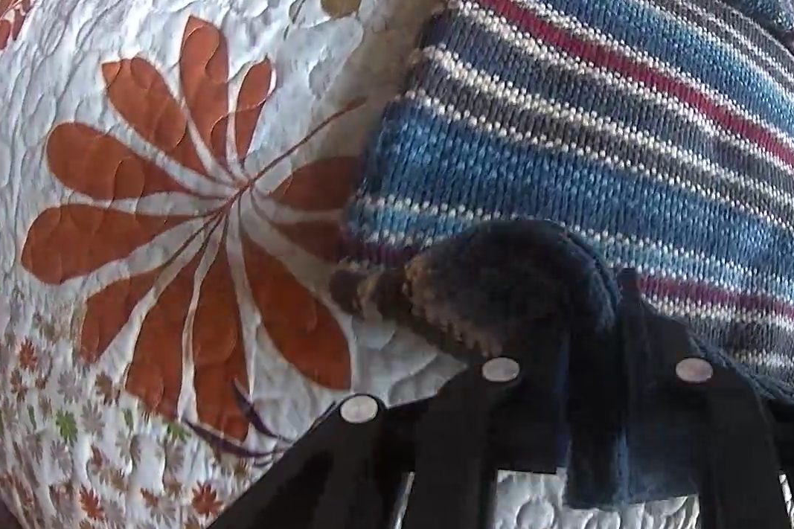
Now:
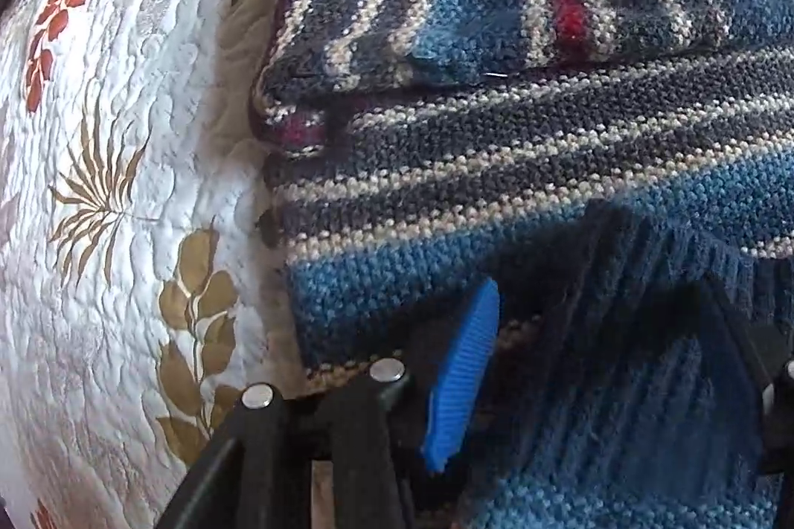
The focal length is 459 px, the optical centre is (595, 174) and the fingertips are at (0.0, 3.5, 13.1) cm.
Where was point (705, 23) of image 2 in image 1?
out of view
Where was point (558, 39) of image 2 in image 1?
out of view
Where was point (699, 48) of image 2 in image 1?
out of view
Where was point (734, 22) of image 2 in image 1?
out of view
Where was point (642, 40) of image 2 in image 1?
out of view
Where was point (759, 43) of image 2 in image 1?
[749, 9]
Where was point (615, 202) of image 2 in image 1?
[646, 10]
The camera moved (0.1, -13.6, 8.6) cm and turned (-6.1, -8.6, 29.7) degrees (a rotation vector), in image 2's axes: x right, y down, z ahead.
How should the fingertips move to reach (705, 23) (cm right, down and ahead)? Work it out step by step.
Match in image 1: out of view, so can't triangulate
Depth: about 16.2 cm
Right of the camera: about 4.1 cm
Down from the camera: about -5.6 cm
Offset = (right, down, depth) - fingertips = (4.1, -5.6, 16.2) - (0.0, 3.5, 13.1) = (4.1, -9.1, 3.1) cm
Between the fingers? no
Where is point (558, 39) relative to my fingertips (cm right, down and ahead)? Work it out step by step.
Match in image 1: out of view, so can't triangulate
Depth: about 15.1 cm
Right of the camera: about -1.3 cm
Down from the camera: about -4.6 cm
Offset = (right, down, depth) - fingertips = (-1.3, -4.6, 15.1) - (0.0, 3.5, 13.1) = (-1.3, -8.1, 2.0) cm
Between the fingers? no
